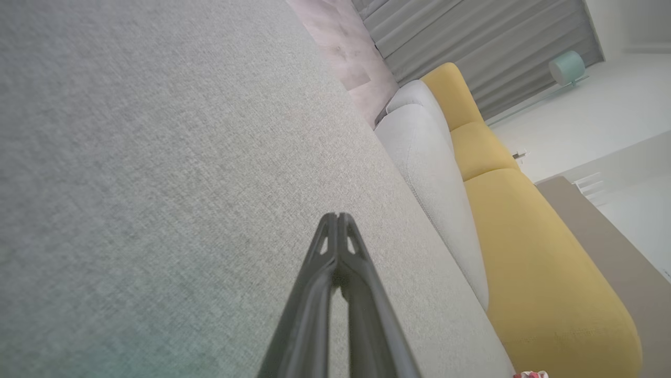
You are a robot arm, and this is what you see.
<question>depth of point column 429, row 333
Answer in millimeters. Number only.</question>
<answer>252</answer>
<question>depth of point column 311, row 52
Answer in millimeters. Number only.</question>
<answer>330</answer>
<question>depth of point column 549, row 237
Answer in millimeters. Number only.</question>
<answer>950</answer>
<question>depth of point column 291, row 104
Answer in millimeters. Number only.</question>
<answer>226</answer>
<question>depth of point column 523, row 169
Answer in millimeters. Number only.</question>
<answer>1982</answer>
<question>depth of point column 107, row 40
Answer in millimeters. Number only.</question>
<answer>122</answer>
